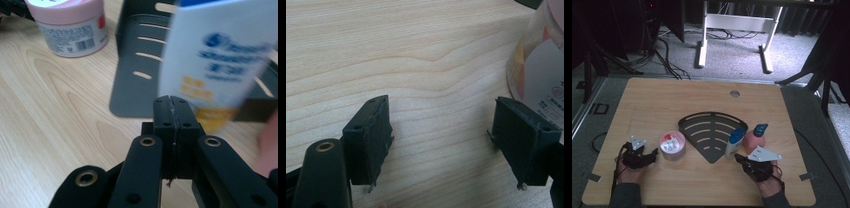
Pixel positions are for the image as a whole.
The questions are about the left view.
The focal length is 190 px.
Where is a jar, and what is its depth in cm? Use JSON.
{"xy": [70, 26], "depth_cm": 23.1}
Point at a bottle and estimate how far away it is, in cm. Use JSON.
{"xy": [222, 52], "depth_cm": 9.6}
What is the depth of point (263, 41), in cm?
9.1
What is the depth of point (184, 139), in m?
0.079
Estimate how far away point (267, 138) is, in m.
0.166
